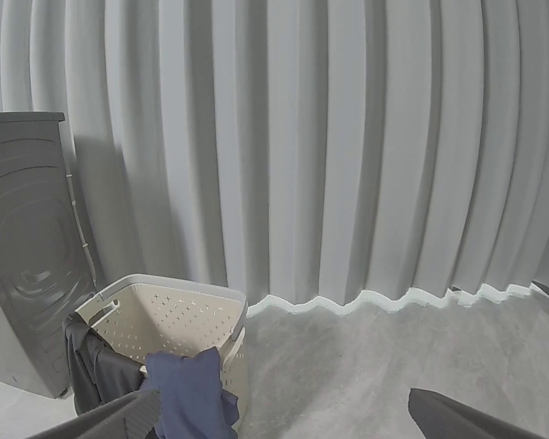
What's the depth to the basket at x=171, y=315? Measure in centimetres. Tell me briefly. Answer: The distance from the camera to the basket at x=171, y=315 is 68.6 centimetres.
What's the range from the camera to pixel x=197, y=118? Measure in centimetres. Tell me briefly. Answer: The distance from the camera to pixel x=197, y=118 is 88.9 centimetres.
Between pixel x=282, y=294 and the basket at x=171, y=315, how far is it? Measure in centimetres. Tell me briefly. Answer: The distance of the basket at x=171, y=315 from pixel x=282, y=294 is about 53.4 centimetres.
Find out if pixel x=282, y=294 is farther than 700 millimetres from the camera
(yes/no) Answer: yes
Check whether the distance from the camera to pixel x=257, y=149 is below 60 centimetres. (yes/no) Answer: no
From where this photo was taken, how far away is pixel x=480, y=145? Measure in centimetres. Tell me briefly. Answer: The range from the camera to pixel x=480, y=145 is 86.5 centimetres.
